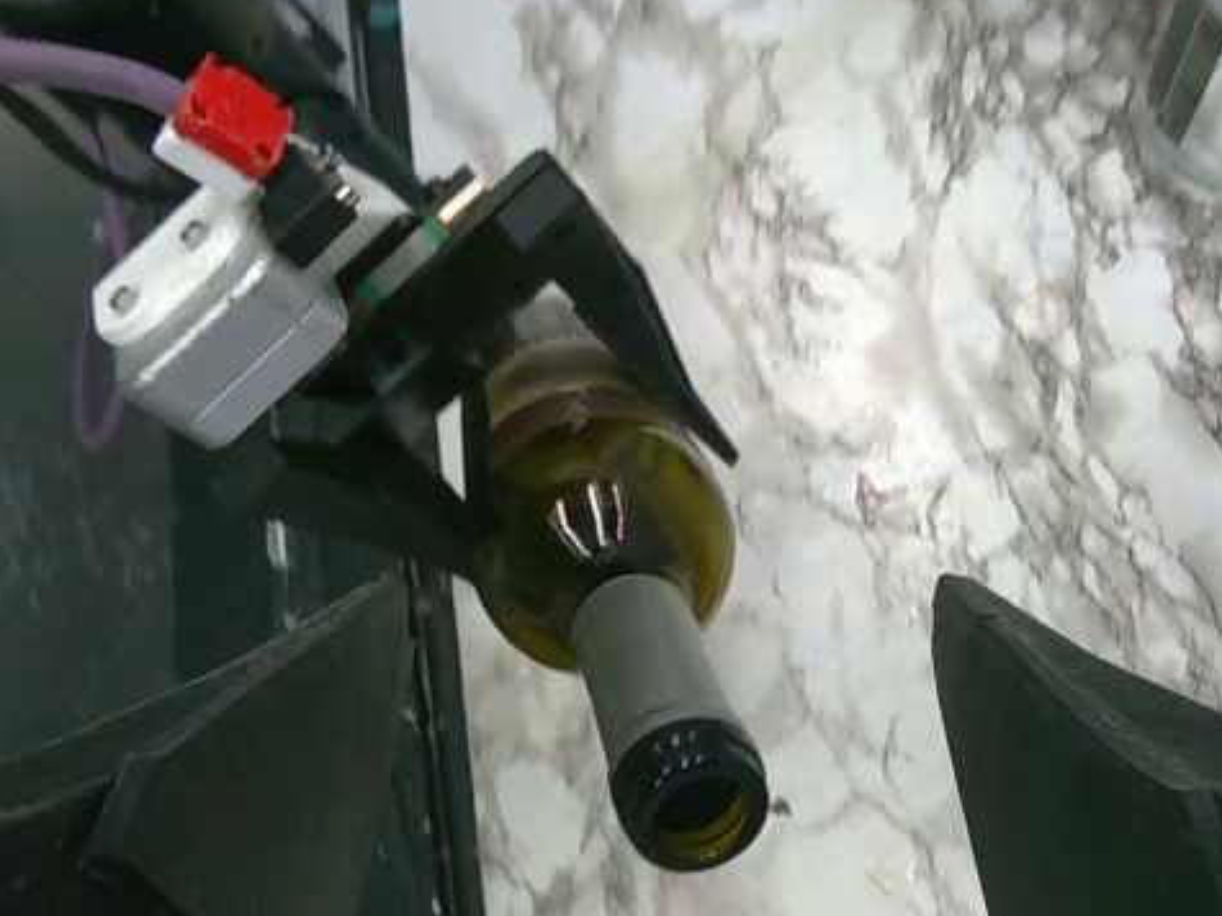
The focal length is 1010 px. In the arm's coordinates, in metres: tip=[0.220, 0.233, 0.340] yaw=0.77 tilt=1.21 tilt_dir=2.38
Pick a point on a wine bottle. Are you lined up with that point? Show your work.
Wine bottle: pixel (605, 564)
Where the gripper would land if lowered vertically: (721, 663)
Error right in the picture ≈ -0.031 m
Error up in the picture ≈ 0.030 m
Picture right, in the arm's axes = (cos(yaw), sin(yaw)) = (cos(0.77), sin(0.77)) = (0.718, 0.696)
Picture up, in the arm's axes = (-sin(yaw), cos(yaw)) = (-0.696, 0.718)
Move = error right × picture right + error up × picture up = -0.031 × (0.718, 0.696) + 0.030 × (-0.696, 0.718) = (-0.043, 0.000) m
Target = tip + move = (0.220, 0.233) + (-0.043, 0.000) = (0.177, 0.233) m
Distance to move = √((-0.043)² + 0.000²) = 0.043 m
Lined up (within 0.02 m)? 0.043 ≥ 0.02, so no
